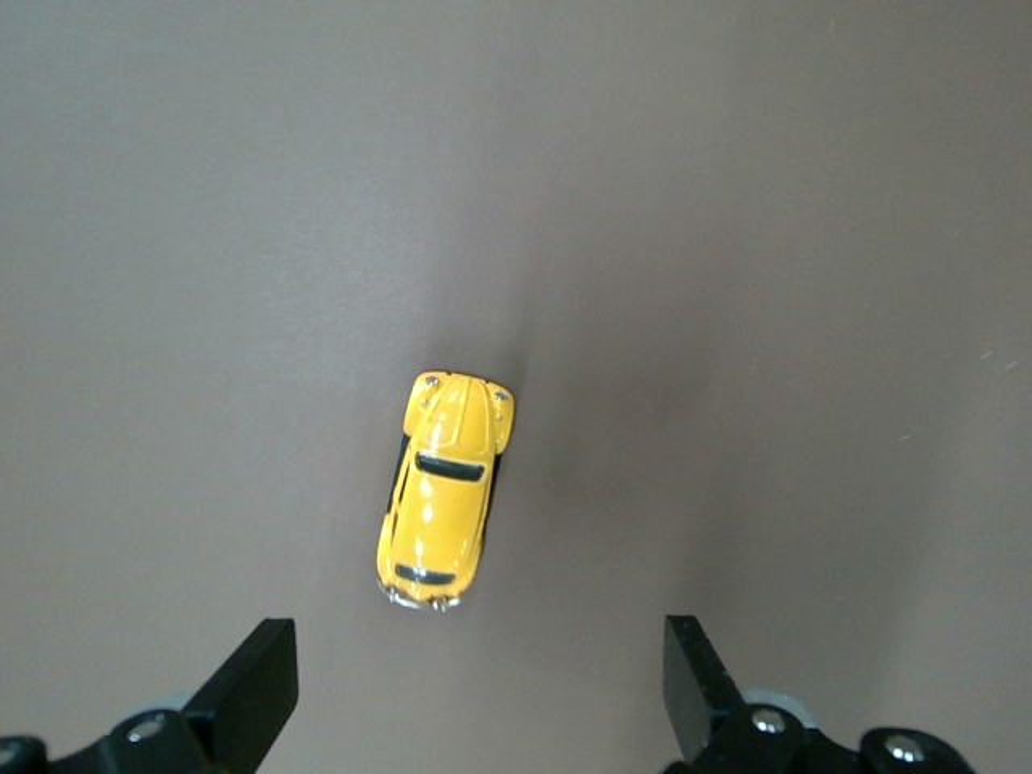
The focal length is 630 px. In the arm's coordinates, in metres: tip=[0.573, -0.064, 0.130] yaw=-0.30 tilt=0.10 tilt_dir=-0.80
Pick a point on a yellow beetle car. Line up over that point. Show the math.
Yellow beetle car: at (421, 531)
Going straight down, the gripper lands at: (475, 515)
Gap right in the image: about -0.022 m
Gap up in the image: about -0.004 m
Image right, in the arm's axes = (cos(yaw), sin(yaw)) = (cos(-0.30), sin(-0.30)) = (0.955, -0.296)
Image up, in the arm's axes = (-sin(yaw), cos(yaw)) = (0.296, 0.955)
Move = gap right * image right + gap up * image up = -0.022 * (0.955, -0.296) + (-0.004) * (0.296, 0.955) = (-0.022, 0.003) m
Target = tip + move = (0.573, -0.064) + (-0.022, 0.003) = (0.551, -0.061) m
Length of the move = sqrt((-0.022)^2 + 0.003^2) = 0.022 m
Lined up already (within 0.02 m)? 0.022 >= 0.02, so no
